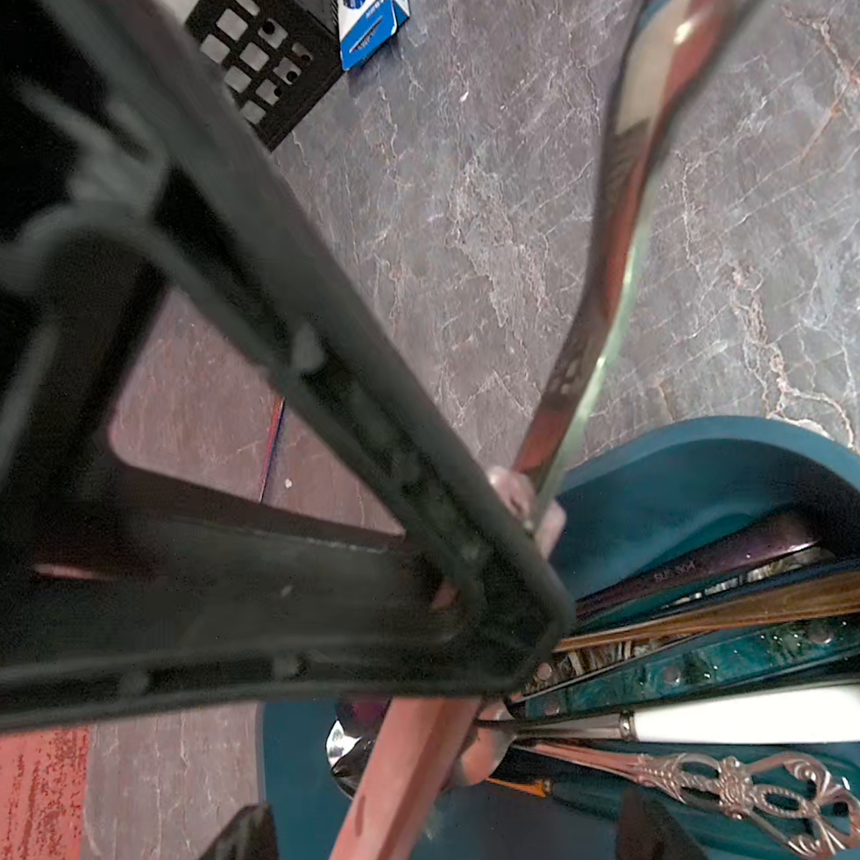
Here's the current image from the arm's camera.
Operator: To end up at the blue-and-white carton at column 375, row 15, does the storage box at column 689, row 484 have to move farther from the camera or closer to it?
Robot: Farther
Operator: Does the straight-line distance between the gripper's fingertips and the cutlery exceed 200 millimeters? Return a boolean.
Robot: False
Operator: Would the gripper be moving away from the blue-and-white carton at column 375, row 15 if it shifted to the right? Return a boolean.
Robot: True
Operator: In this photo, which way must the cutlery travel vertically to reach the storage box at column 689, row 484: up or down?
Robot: Up
